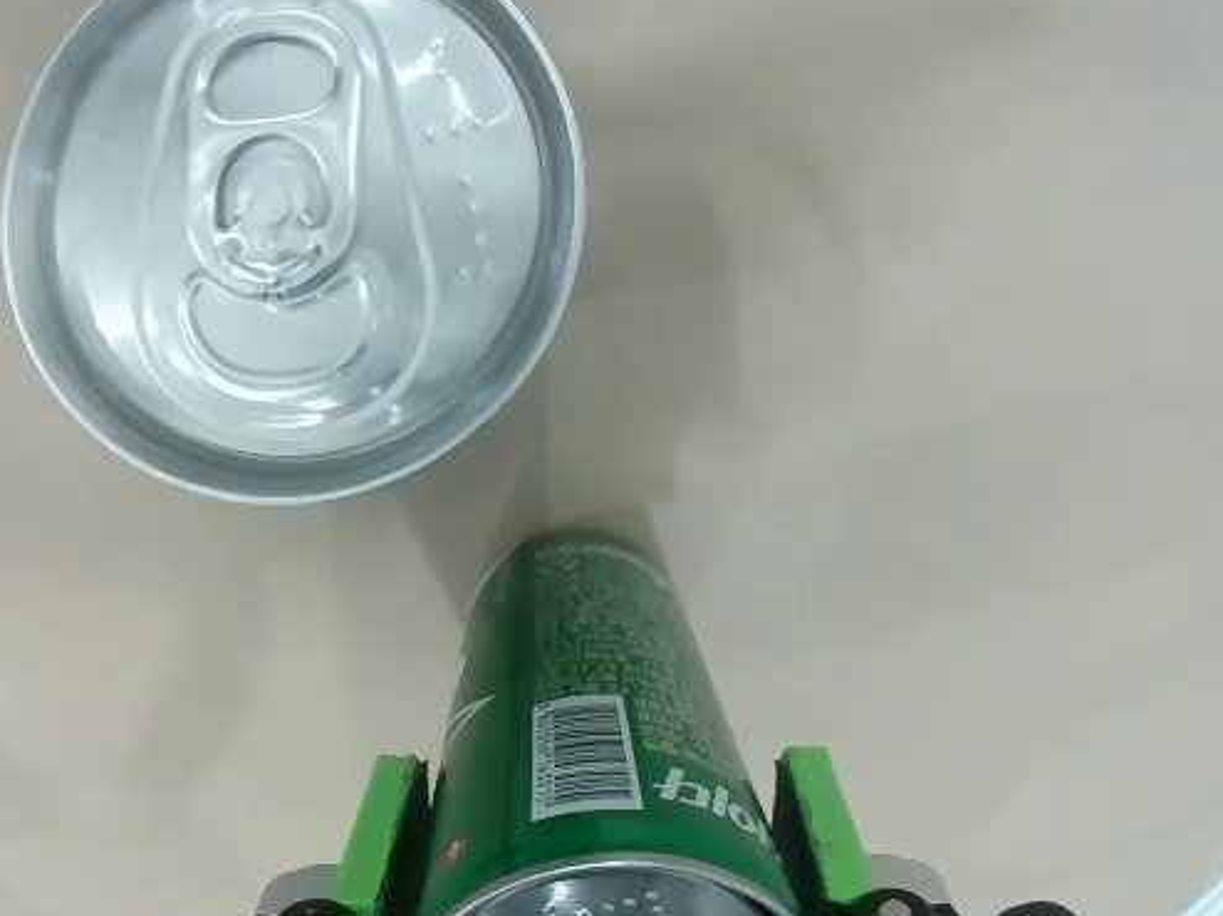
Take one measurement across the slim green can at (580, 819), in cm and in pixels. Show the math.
True span: about 4.4 cm
Endpoints: (434, 819), (763, 819)
Span in pixels = 763 - 434 = 329 px
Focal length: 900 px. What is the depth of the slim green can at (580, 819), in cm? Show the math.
Depth = focal length * true span / span in pixels = 900 * 4.4 / 329 = 12.0 cm
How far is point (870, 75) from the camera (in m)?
0.178
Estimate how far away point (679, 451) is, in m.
0.209
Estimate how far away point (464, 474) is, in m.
0.209
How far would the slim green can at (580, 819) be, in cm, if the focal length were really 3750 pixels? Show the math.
Depth = focal length * true span / span in pixels = 3750 * 4.4 / 329 = 50.2 cm
